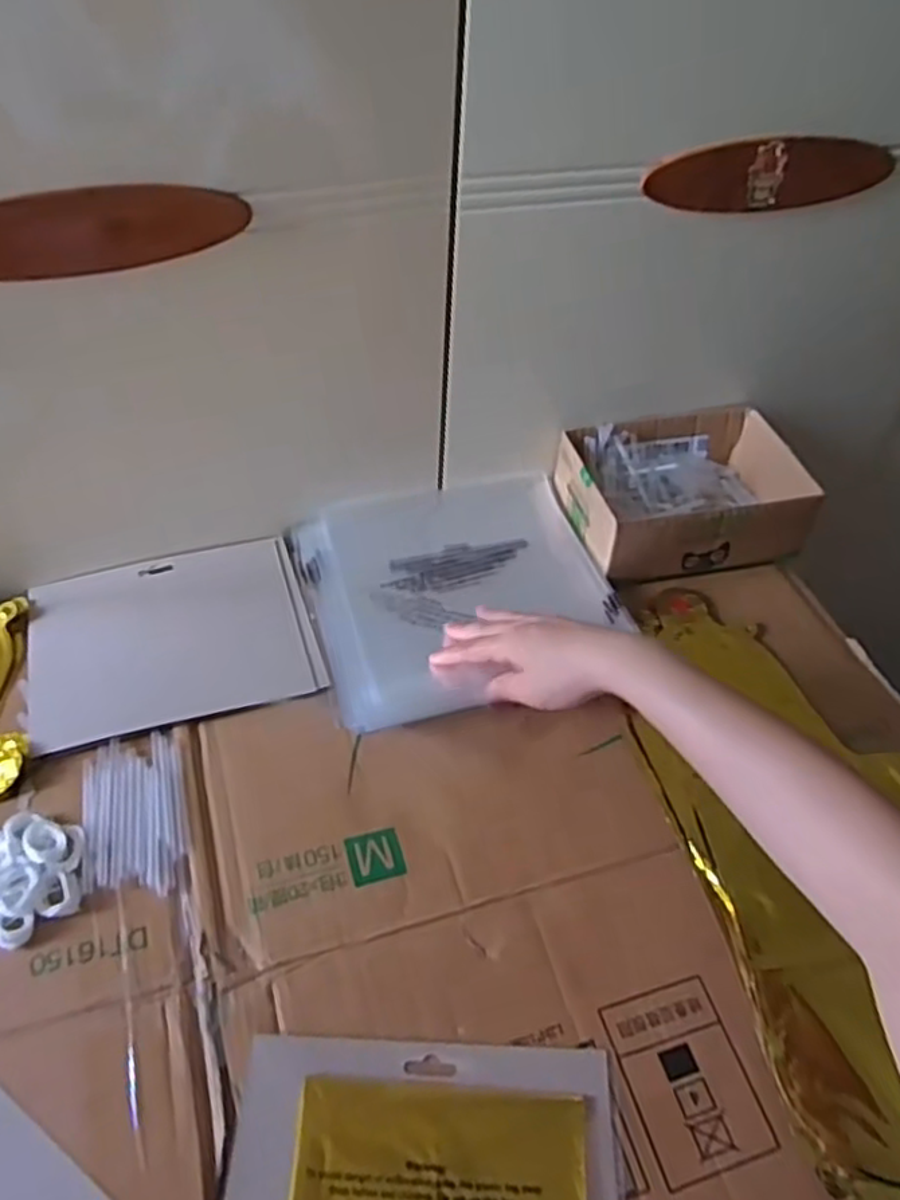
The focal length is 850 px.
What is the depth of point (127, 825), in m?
0.54
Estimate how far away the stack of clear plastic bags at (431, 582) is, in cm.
68.0
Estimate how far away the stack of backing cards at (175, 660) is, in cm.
63.5
